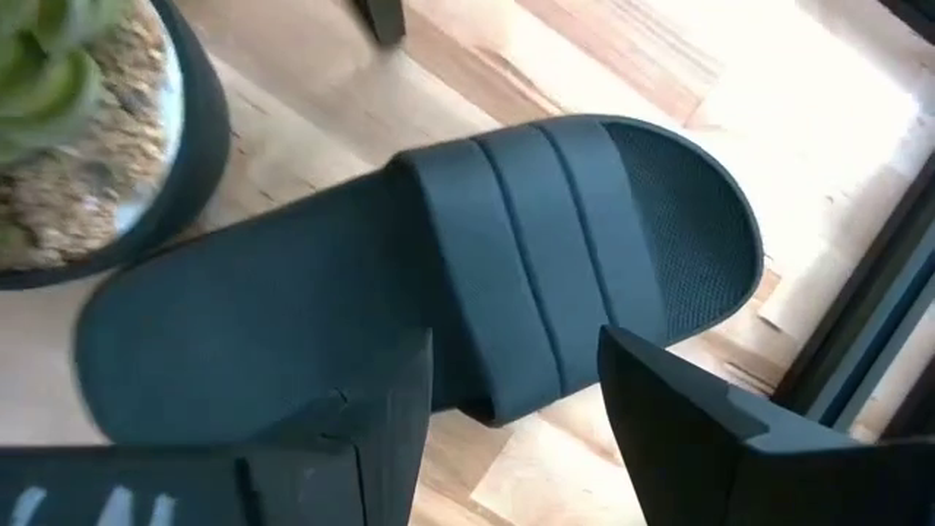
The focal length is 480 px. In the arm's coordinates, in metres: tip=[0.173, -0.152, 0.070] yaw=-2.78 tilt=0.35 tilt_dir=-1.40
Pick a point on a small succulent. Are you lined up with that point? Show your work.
Small succulent: pixel (50, 72)
Spot straight below the gripper: (508, 328)
Gap right in the image ≈ -0.108 m
Gap up in the image ≈ 0.062 m
Image right, in the arm's axes = (cos(yaw), sin(yaw)) = (cos(-2.78), sin(-2.78)) = (-0.935, -0.354)
Image up, in the arm's axes = (-sin(yaw), cos(yaw)) = (0.354, -0.935)
Move = gap right × image right + gap up × image up = -0.108 × (-0.935, -0.354) + 0.062 × (0.354, -0.935) = (0.123, -0.020) m
Goal = tip + move = (0.173, -0.152) + (0.123, -0.020) = (0.296, -0.172) m
Distance to move = √(0.123² + (-0.020)²) = 0.125 m
Lined up (within 0.02 m)? 0.125 ≥ 0.02, so no
